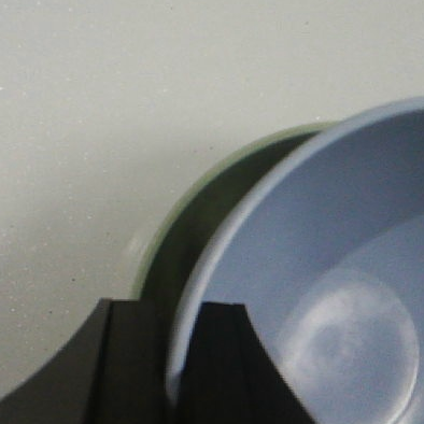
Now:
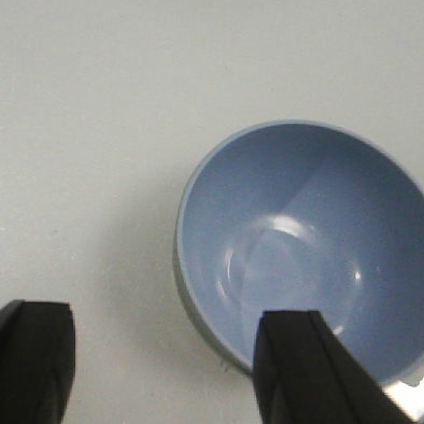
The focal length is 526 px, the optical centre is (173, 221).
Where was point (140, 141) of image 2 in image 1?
[88, 88]
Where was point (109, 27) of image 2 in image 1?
out of view
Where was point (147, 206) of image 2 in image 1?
[93, 200]
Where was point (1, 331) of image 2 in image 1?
on the gripper
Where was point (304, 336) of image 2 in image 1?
on the gripper
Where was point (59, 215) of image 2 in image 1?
out of view
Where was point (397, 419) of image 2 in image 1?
on the gripper
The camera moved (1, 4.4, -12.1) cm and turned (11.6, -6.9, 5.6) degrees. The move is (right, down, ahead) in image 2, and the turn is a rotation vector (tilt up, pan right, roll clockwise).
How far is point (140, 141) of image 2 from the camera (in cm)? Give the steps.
Match in image 1: (88, 88)
Lens distortion: small
With the camera's turn undone = (88, 88) rotated by (-11.6, 6.9, -5.6) degrees = (147, 204)
Parallax in y = 204 - 141 = 63 px
Pixels from centre = 204 - 221 = -17 px
Depth = (focal length * move down - pixels from centre * move ahead) / parallax = (526 * 4.4 - (-17) * (-12.1)) / 63 = (2314.4 - 205.7) / 63 = 2108.7 / 63 = 33.5 cm
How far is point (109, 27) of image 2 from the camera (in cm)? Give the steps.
Match in image 1: out of view, so can't triangulate
Depth by eye ≈ 35.5 cm
